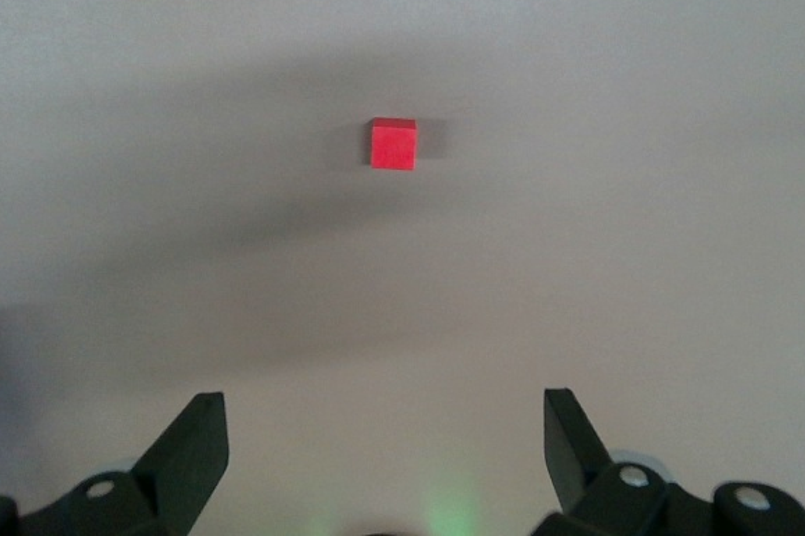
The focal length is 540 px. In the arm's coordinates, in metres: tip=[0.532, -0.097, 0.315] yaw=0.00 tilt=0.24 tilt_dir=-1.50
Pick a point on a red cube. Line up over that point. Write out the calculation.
Red cube: at (393, 144)
Spot straight below the gripper: (398, 155)
Gap right in the picture: about -0.004 m
Gap up in the picture: about 0.009 m
Picture right, in the arm's axes = (cos(yaw), sin(yaw)) = (cos(0.00), sin(0.00)) = (1.000, 0.000)
Picture up, in the arm's axes = (-sin(yaw), cos(yaw)) = (0.000, 1.000)
Move = gap right * picture right + gap up * picture up = -0.004 * (1.000, 0.000) + 0.009 * (0.000, 1.000) = (-0.004, 0.009) m
Target = tip + move = (0.532, -0.097) + (-0.004, 0.009) = (0.528, -0.088) m
Length of the move = sqrt((-0.004)^2 + 0.009^2) = 0.010 m
Lined up before moving (within 0.02 m)? 0.010 < 0.02, so yes
